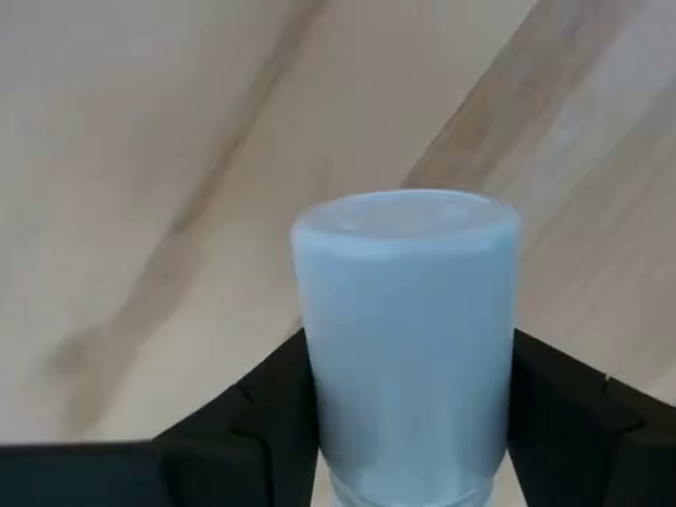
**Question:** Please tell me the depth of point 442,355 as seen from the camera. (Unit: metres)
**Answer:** about 0.069 metres

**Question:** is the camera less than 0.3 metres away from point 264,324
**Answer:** yes

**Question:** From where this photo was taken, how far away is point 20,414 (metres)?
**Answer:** about 0.147 metres

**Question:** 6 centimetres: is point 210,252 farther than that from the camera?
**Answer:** yes

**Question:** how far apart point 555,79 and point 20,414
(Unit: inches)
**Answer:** about 7.3 inches

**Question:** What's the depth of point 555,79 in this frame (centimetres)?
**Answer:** about 11.4 centimetres

